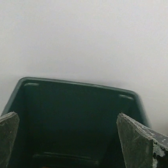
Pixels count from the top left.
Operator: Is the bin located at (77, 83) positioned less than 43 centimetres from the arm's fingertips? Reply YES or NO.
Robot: YES.
